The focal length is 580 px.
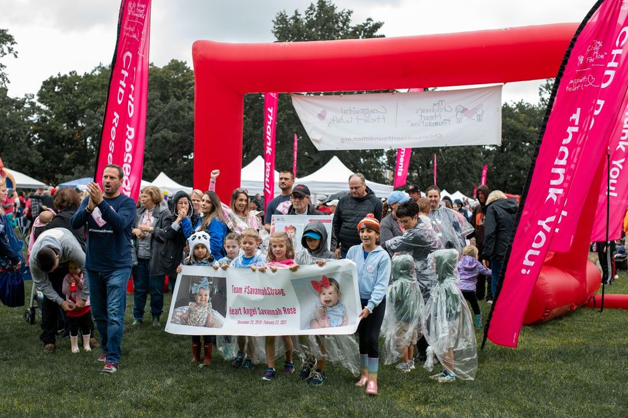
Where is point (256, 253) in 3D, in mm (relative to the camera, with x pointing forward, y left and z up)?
(5439, 548, -426)

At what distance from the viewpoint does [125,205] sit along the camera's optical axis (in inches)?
205

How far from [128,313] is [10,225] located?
2.29 metres

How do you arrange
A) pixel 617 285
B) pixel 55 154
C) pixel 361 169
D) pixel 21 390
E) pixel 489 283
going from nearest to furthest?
1. pixel 21 390
2. pixel 489 283
3. pixel 617 285
4. pixel 361 169
5. pixel 55 154

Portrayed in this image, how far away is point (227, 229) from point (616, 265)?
1277 centimetres

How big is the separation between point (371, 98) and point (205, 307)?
16.6 ft

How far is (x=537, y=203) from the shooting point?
18.8 feet

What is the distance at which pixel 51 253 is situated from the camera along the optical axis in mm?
5356

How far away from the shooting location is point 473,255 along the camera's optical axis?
302 inches

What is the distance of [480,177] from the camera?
48097mm

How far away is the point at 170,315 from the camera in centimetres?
540

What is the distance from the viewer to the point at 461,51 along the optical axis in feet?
26.2

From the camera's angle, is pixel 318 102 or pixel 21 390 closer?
pixel 21 390

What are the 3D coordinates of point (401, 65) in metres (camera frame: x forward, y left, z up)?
(8.21, -1.22, 2.02)

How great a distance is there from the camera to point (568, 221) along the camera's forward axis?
5806 mm

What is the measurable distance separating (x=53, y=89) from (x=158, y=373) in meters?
54.4

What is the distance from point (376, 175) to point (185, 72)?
1912 centimetres

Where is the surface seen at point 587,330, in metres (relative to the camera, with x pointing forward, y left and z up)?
(7.57, -3.50, -1.56)

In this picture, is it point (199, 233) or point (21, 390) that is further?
point (199, 233)

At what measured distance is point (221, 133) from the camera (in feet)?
29.7

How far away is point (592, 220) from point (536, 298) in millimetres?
1618

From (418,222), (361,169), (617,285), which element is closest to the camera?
(418,222)
